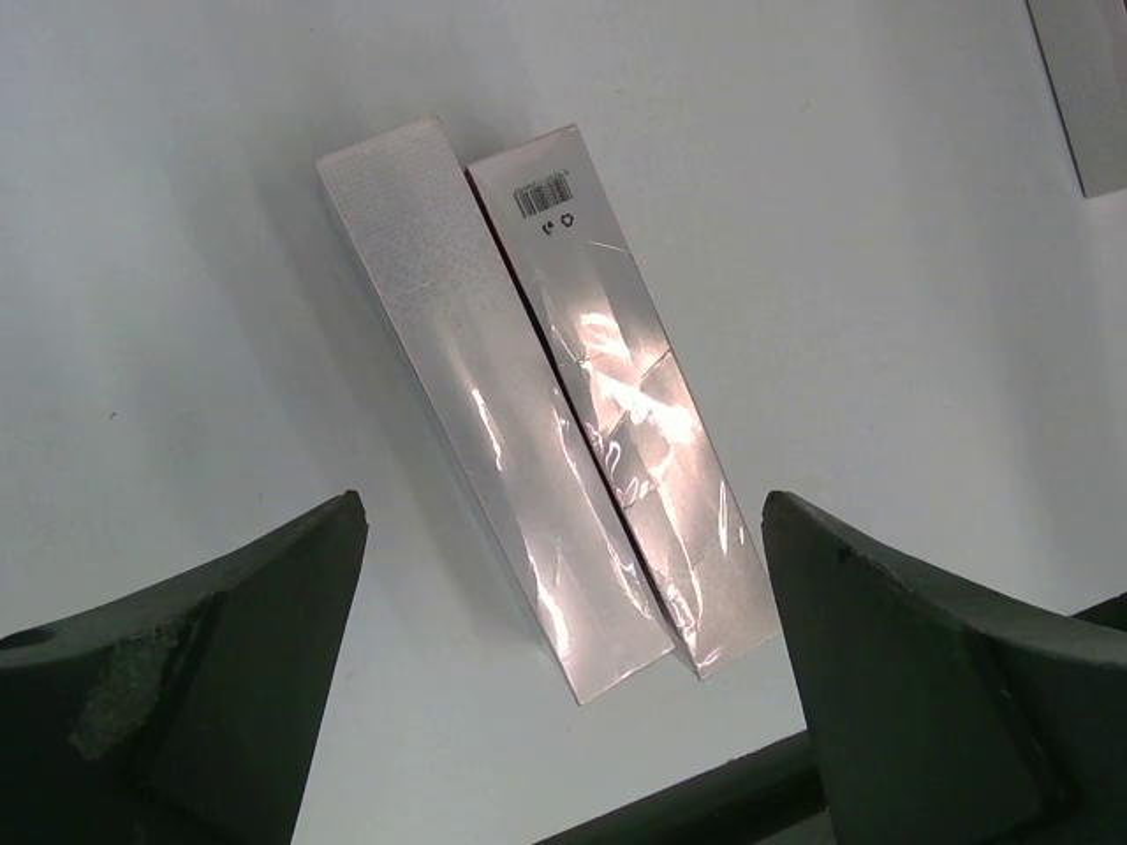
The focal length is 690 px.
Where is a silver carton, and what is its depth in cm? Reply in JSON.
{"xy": [400, 201], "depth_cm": 21.2}
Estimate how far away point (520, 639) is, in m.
0.291
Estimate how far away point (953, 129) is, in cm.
33.7
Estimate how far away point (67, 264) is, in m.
0.235
